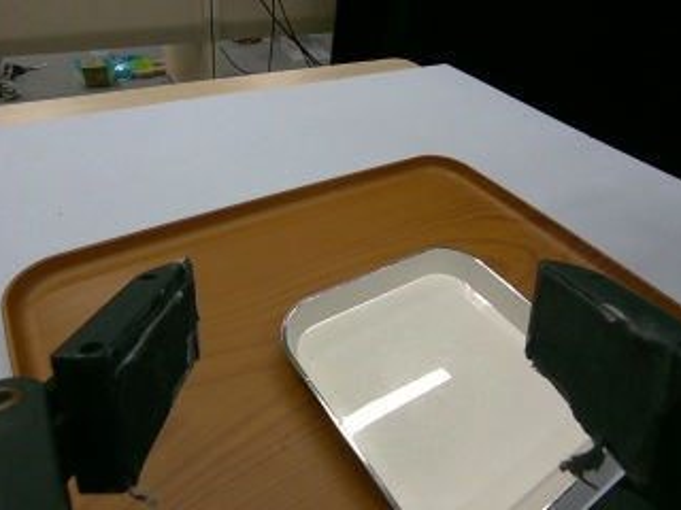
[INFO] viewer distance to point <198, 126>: 0.486 meters
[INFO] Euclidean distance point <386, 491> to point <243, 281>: 0.167 meters
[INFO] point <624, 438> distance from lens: 0.072 meters
